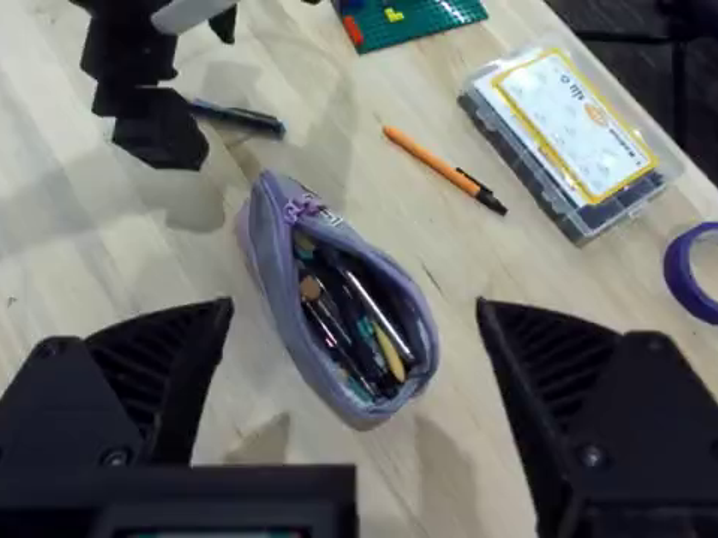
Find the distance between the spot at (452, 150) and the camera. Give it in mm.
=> 547
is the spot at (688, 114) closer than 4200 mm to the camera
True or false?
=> true
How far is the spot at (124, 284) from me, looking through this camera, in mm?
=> 463
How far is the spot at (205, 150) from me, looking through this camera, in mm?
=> 410
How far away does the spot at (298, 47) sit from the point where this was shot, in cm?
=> 56.6
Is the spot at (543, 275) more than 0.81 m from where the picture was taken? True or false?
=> false
